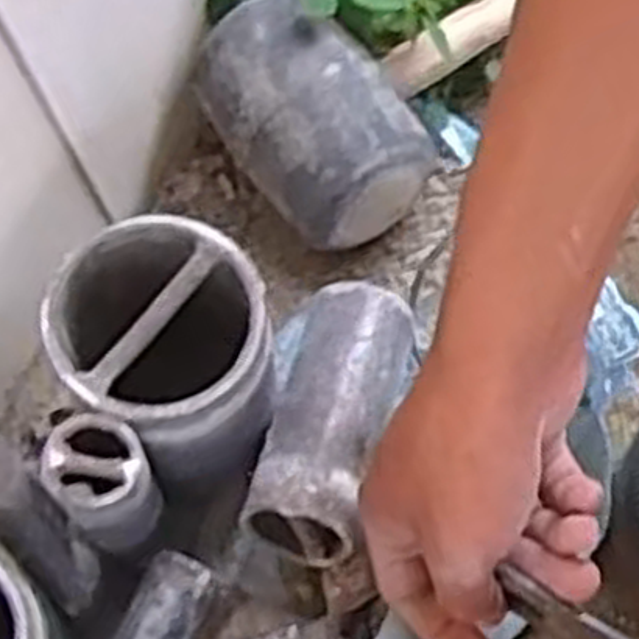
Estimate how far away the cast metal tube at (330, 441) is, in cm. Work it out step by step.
Edge pixels: (367, 282), (283, 555)
Physical span ≈ 11.2 cm
Span in the image = √((367 - 283)² + (555 - 282)²) = 286 px
Focal length ≈ 1200 px
Distance = focal length · physical span / span in the image = 1200 · 11.2 / 286 = 47.0 cm
